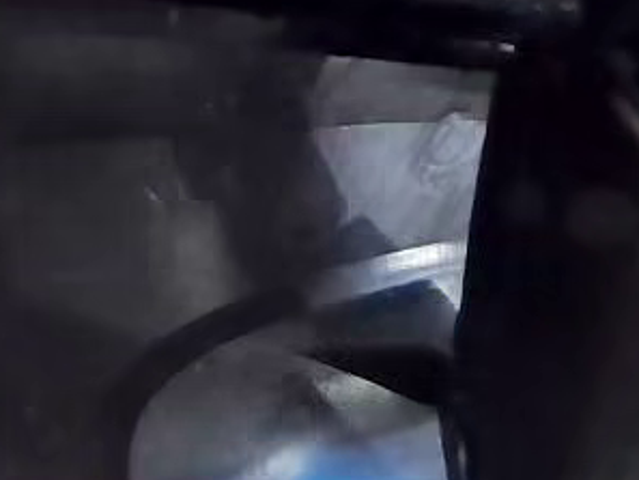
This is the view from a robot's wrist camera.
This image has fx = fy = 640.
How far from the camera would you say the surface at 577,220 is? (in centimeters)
4.8
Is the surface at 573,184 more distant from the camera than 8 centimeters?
No
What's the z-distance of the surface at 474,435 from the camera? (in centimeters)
7.8
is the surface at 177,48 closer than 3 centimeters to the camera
No
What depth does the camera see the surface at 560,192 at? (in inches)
1.9
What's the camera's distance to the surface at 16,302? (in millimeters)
73
